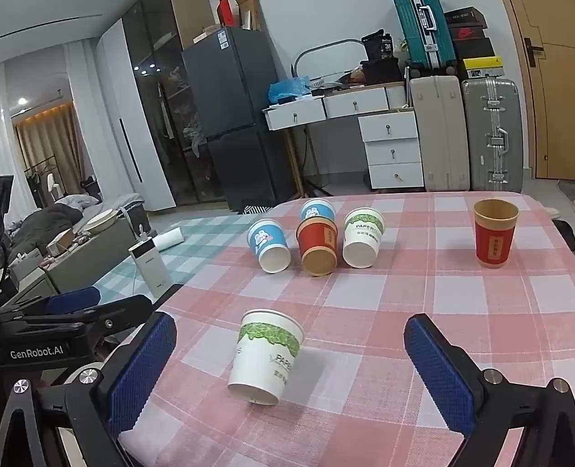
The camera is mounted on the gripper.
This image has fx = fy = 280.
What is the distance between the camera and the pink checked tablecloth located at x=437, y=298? 32.8 cm.
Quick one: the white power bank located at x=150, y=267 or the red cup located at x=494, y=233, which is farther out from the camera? The white power bank.
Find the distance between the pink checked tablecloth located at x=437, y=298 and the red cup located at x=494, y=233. 12.5 cm.
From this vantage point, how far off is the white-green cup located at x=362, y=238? 41.9 cm.
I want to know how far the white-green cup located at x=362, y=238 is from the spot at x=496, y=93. 147.0 cm.
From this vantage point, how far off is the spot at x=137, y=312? 16.1 cm.
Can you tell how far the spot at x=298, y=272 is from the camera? 48.1 cm.
